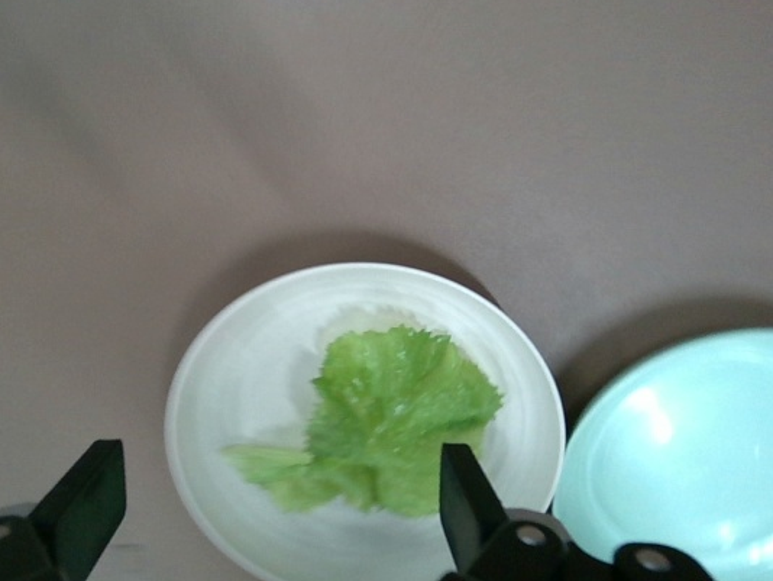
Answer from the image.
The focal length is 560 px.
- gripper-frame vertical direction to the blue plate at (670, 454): down
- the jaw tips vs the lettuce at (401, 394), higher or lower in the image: lower
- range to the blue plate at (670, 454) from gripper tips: 28 cm
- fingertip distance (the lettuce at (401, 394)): 16 cm
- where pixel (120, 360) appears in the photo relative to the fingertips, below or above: above
